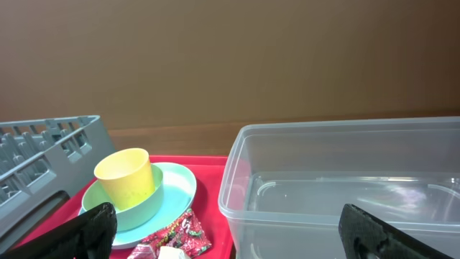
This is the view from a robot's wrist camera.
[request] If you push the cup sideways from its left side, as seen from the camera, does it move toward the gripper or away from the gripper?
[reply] toward the gripper
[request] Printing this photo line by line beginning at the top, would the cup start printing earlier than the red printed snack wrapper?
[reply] yes
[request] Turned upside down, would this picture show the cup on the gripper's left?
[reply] no
